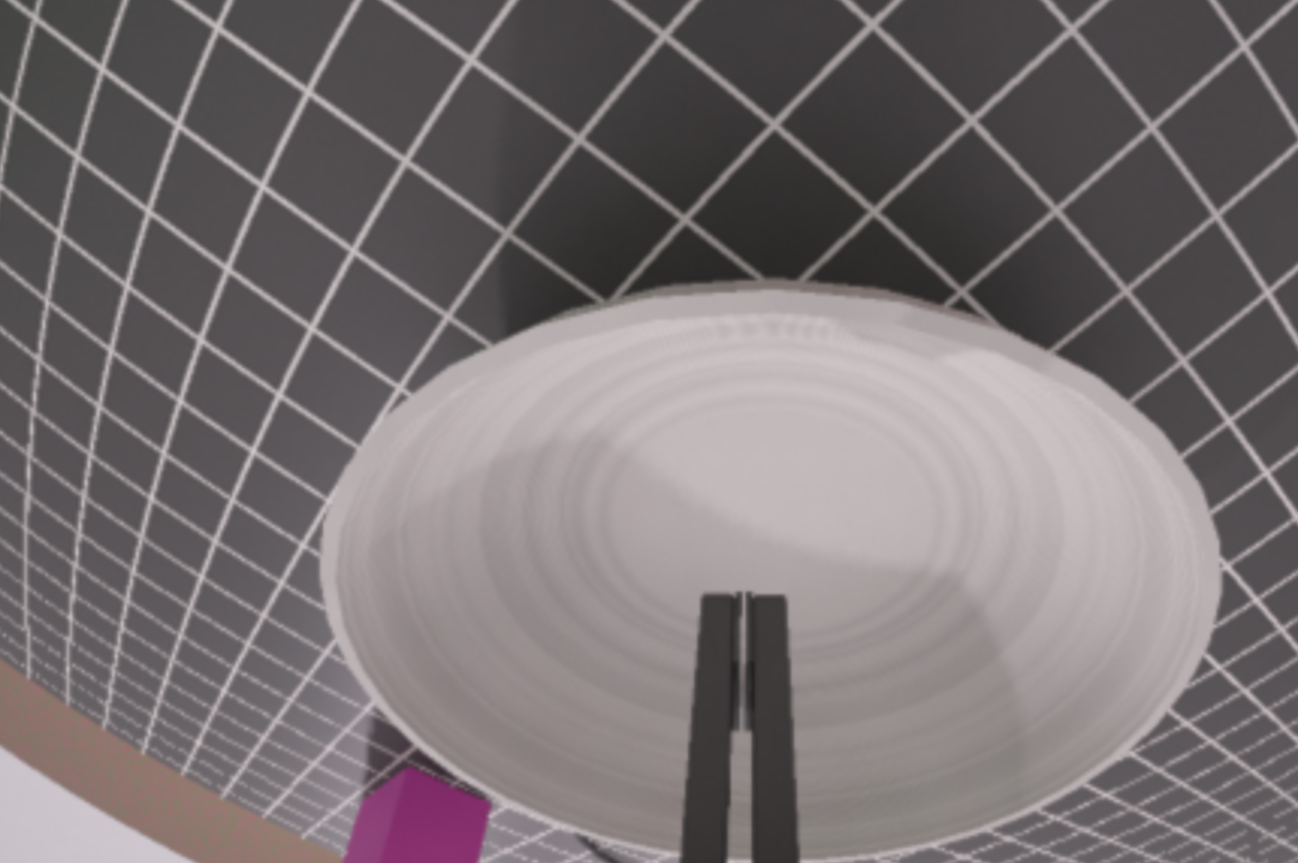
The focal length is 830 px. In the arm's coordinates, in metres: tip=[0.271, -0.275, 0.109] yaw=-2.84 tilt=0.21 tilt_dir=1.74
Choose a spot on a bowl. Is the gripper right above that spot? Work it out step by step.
Bowl: at (810, 481)
Spot straight below the gripper: (750, 482)
Error right in the image ≈ 0.012 m
Error up in the image ≈ 0.001 m
Image right, in the arm's axes = (cos(yaw), sin(yaw)) = (cos(-2.84), sin(-2.84)) = (-0.955, -0.297)
Image up, in the arm's axes = (-sin(yaw), cos(yaw)) = (0.297, -0.955)
Move = error right · image right + error up · image up = 0.012 · (-0.955, -0.297) + 0.001 · (0.297, -0.955) = (-0.011, -0.005) m
Goal = tip + move = (0.271, -0.275) + (-0.011, -0.005) = (0.260, -0.280) m
Length of the move = √((-0.011)² + (-0.005)²) = 0.012 m
Lined up (within 0.02 m)? 0.012 < 0.02, so yes
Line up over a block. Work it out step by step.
Block: at (412, 858)
Spot straight below the gripper: (750, 482)
Error right in the image ≈ -0.112 m
Error up in the image ≈ -0.156 m
Image right, in the arm's axes = (cos(yaw), sin(yaw)) = (cos(-2.84), sin(-2.84)) = (-0.955, -0.297)
Image up, in the arm's axes = (-sin(yaw), cos(yaw)) = (0.297, -0.955)
Move = error right · image right + error up · image up = -0.112 · (-0.955, -0.297) + (-0.156) · (0.297, -0.955) = (0.061, 0.182) m
Goal = tip + move = (0.271, -0.275) + (0.061, 0.182) = (0.332, -0.093) m
Length of the move = √(0.061² + 0.182²) = 0.192 m
Lined up before the move (within 0.02 m)? 0.192 ≥ 0.02, so no
